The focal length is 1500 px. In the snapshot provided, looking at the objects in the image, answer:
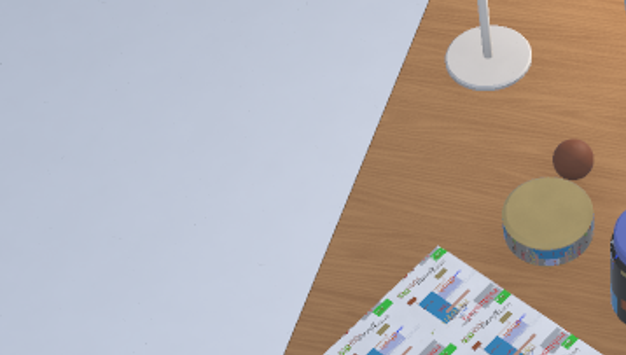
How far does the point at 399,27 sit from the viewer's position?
2.548 metres

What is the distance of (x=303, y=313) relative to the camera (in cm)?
139.3

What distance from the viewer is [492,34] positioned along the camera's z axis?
5.153 ft

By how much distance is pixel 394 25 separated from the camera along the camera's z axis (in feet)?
8.376

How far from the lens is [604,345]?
1.316 metres
